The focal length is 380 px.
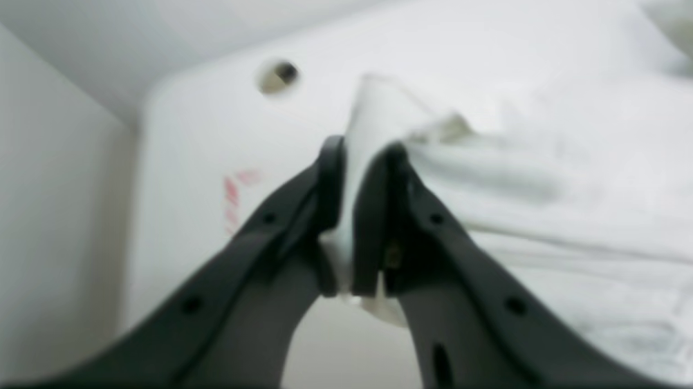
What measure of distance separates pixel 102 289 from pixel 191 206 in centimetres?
19.8

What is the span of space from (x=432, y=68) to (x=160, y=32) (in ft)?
1.323

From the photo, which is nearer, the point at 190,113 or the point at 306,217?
the point at 306,217

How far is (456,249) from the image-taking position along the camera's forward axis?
7.7 cm

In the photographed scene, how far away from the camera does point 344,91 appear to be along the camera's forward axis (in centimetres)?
53.1

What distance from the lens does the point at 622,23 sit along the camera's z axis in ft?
1.427

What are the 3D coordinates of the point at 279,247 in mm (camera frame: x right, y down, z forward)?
(-14, 11, 81)

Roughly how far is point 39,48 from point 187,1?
229 millimetres

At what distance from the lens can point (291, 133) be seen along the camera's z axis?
529 millimetres

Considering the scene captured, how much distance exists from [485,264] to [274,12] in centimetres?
58.2

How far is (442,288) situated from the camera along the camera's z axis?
0.076 meters

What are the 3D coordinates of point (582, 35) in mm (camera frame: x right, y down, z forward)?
(292, -197, 446)

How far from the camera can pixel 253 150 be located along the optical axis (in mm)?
535

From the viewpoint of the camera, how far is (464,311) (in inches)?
2.62

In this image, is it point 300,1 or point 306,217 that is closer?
point 306,217

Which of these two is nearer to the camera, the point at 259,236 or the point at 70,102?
the point at 259,236

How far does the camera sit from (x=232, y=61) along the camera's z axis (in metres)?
0.630

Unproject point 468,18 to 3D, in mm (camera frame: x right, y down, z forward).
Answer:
(174, -251, 520)

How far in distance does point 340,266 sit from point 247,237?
1.22 inches

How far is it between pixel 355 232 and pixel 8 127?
612 mm

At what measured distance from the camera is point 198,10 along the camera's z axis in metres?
0.542
